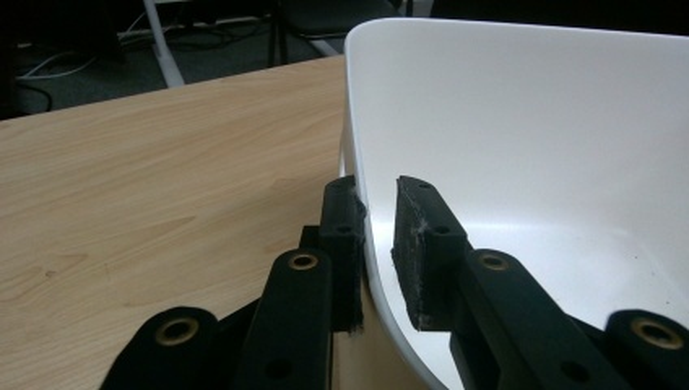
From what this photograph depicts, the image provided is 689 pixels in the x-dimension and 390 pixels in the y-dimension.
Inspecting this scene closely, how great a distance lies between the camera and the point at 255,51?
1764mm

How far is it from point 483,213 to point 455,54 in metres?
0.121

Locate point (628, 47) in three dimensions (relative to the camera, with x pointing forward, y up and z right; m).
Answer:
(0.206, 0.087, 0.167)

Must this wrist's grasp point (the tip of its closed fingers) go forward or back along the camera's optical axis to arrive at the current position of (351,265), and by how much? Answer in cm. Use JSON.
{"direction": "back", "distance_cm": 3.7}

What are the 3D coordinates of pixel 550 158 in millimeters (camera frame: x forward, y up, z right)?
(246, 26, 144)

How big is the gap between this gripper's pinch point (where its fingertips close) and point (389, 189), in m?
0.135

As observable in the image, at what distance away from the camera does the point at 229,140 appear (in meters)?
0.334

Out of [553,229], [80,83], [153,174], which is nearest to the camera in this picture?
[553,229]

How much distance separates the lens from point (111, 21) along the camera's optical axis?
4.169ft

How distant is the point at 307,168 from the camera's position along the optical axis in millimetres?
315

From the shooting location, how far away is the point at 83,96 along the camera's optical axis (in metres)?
1.395

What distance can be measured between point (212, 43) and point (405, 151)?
73.75 inches

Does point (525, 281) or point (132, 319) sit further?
point (132, 319)

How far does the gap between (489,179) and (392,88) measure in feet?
0.333

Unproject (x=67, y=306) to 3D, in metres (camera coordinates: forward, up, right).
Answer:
(0.212, -0.067, -0.168)

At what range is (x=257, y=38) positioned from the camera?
1861mm

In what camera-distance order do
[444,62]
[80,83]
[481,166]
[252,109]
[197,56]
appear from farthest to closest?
[197,56], [80,83], [252,109], [481,166], [444,62]

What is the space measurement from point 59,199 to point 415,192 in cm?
29.7

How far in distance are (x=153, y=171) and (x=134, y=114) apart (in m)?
0.096

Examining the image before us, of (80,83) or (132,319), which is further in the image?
(80,83)

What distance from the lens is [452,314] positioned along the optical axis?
0.079 m

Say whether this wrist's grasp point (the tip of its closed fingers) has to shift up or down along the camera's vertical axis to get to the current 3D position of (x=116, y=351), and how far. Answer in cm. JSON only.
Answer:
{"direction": "down", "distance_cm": 8.0}

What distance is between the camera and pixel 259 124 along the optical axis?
355mm

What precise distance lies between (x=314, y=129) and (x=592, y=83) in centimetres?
23.0

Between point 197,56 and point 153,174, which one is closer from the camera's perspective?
point 153,174

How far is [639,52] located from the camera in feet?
0.682

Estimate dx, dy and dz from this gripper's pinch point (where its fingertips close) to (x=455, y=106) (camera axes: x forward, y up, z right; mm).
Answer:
(109, 64, 61)
